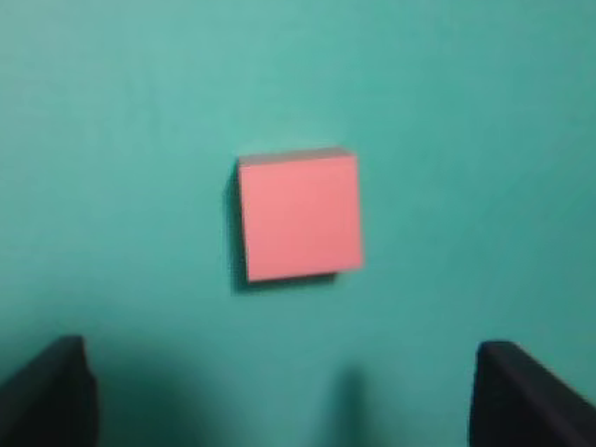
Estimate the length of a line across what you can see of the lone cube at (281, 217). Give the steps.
Actual span ≈ 3.3 cm
Endpoints: (237, 220), (359, 214)
Span in pixels = √((359 - 237)² + (220 - 214)²) = 122 px
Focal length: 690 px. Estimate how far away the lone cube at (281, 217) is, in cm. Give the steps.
Distance = focal length · actual span / span in pixels = 690 · 3.3 / 122 = 18.7 cm
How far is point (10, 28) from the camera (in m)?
0.198
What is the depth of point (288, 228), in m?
0.184
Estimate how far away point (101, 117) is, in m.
0.203
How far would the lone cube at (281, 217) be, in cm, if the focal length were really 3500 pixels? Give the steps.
Distance = focal length · actual span / span in pixels = 3500 · 3.3 / 122 = 94.7 cm
